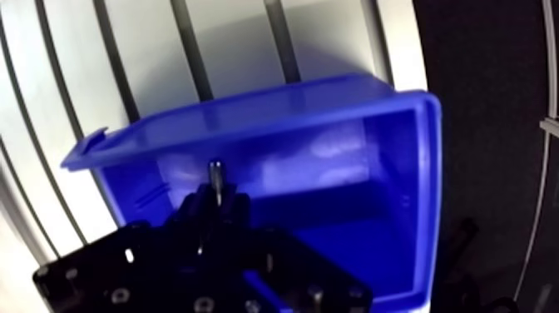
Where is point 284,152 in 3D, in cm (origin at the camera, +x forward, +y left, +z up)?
(18.3, -0.5, 0.7)

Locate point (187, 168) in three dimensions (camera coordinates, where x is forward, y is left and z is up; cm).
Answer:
(19.2, 5.5, -0.2)

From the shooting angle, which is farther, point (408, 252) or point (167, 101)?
point (167, 101)

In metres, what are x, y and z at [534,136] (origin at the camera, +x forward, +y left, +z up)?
(1.077, -1.156, 0.126)

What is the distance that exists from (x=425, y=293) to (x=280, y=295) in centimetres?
7.2

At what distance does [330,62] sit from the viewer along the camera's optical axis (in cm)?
16.3

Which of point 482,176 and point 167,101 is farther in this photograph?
point 482,176

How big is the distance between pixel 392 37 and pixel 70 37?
197 millimetres

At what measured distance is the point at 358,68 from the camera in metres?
0.16

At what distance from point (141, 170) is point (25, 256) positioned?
0.20 meters

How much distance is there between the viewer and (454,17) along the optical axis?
92.7cm

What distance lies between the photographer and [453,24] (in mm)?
939

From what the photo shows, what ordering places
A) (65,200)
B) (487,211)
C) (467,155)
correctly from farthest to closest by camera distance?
(487,211) > (467,155) > (65,200)

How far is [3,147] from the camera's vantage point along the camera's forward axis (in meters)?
0.20

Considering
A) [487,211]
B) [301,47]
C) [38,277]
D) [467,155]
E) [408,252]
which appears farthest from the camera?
[487,211]

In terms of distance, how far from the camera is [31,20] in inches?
6.21

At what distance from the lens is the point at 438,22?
0.94 metres

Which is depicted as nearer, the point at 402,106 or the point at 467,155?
the point at 402,106

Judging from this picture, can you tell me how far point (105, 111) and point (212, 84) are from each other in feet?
0.25

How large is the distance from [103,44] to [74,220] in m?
0.15

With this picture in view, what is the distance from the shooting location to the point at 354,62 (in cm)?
16.1

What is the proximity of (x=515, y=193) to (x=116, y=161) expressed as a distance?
5.303 feet

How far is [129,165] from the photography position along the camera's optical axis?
17.3cm
